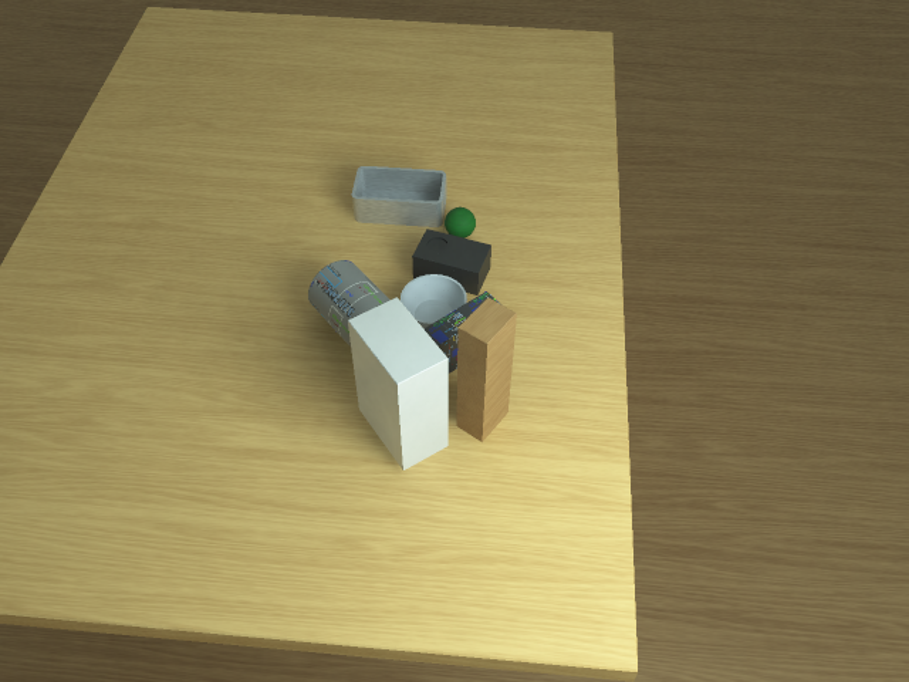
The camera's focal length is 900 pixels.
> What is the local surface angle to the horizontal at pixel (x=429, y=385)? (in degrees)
90 deg.
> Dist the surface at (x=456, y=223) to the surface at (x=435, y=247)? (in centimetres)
5.8 centimeters.
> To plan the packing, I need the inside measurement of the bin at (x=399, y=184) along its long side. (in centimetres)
11.6 centimeters.
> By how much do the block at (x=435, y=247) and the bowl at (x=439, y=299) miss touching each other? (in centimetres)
1.3 centimeters.
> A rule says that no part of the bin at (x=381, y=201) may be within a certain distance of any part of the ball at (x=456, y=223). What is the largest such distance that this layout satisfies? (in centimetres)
1.0 centimeters.
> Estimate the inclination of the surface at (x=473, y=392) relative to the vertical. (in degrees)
0 deg.
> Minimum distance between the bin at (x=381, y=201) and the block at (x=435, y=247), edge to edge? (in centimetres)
4.8 centimeters.
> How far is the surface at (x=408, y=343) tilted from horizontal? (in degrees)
0 deg.
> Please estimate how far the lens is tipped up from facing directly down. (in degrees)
39 deg.
